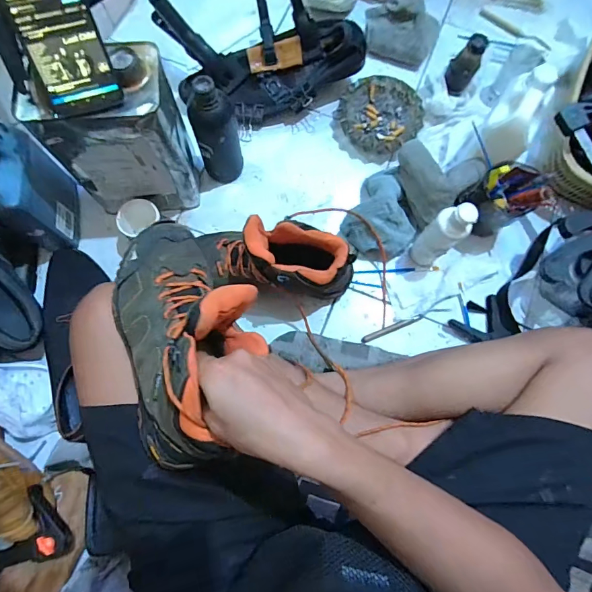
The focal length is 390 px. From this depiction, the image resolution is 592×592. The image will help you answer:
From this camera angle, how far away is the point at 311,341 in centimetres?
58.4

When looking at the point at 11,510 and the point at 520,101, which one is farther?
the point at 520,101

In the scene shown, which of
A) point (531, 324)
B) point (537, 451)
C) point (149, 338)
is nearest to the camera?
point (149, 338)

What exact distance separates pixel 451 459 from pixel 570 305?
348 mm

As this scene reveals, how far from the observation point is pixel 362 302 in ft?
2.079

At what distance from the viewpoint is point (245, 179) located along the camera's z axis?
2.262 feet

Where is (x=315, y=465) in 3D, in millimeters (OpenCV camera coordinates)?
(15, 125, 287)

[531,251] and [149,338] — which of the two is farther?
[531,251]

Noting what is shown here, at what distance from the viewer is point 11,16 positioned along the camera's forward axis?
39.2 centimetres

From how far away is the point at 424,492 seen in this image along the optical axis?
0.316 meters

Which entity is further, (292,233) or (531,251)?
(531,251)

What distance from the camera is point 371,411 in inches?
19.70

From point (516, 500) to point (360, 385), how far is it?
209 millimetres

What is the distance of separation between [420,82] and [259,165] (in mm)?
349

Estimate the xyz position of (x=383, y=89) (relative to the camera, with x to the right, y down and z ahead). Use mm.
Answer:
(159, -375, 704)

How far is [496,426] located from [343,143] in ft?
1.703

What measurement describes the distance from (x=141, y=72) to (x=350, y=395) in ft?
1.551

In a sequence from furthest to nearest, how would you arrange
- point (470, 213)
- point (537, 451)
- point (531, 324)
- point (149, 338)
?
point (531, 324)
point (470, 213)
point (537, 451)
point (149, 338)

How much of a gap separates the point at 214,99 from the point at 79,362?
1.248ft

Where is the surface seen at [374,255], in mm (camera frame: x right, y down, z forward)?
(129, -67, 639)

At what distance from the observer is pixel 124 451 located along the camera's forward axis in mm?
413

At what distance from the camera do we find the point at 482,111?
68.2cm

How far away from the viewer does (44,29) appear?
0.403 metres
